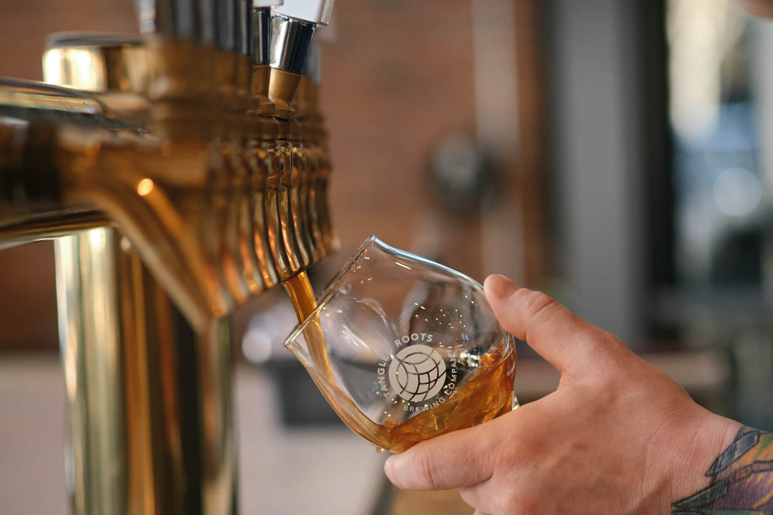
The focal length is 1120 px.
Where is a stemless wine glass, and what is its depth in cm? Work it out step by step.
Pixel: (405, 350)
Edge pixels: (317, 306), (516, 403)
Size in pixels = √((516 - 317)² + (403 - 306)²) = 221 px
Physical size ≈ 9.5 cm
Distance = focal length · physical size / size in pixels = 1120 · 9.5 / 221 = 48.1 cm
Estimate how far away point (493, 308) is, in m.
0.503
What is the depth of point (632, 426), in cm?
50.1
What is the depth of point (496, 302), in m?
0.502
